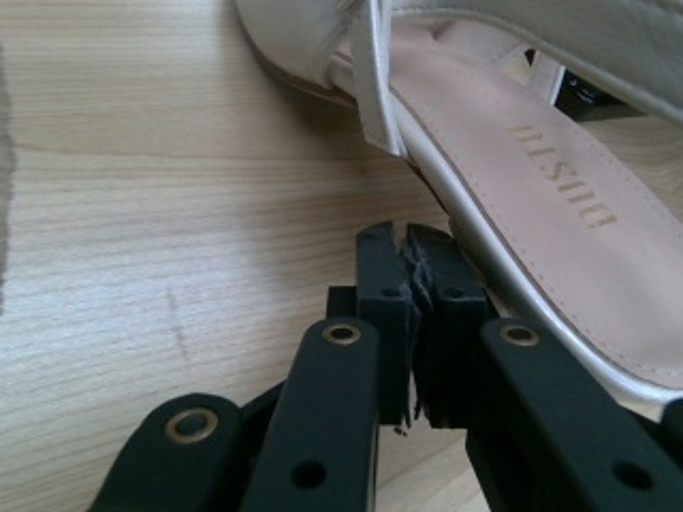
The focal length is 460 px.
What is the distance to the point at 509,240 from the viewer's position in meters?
0.093

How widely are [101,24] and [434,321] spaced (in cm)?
12.4

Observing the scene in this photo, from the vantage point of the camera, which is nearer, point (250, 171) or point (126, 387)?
point (126, 387)

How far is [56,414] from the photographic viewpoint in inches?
3.88

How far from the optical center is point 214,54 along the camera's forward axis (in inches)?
5.57

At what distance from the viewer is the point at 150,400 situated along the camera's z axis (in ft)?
0.347

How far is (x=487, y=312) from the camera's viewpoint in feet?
0.263

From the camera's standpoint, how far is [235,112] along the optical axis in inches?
5.42

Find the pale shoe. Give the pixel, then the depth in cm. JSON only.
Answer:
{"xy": [585, 246], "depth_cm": 10.0}

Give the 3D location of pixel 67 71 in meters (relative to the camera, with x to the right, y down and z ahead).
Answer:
(-0.072, -0.049, 0.123)

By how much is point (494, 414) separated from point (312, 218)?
8.1cm

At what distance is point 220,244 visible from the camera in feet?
0.405

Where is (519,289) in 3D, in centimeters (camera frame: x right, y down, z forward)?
(3.5, 0.6, 9.0)

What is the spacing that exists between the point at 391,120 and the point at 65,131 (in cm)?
8.3

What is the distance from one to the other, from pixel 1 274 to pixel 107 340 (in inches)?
1.05

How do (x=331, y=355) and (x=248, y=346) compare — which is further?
(x=248, y=346)

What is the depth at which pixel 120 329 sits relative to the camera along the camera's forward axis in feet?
0.355

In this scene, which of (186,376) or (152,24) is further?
(152,24)
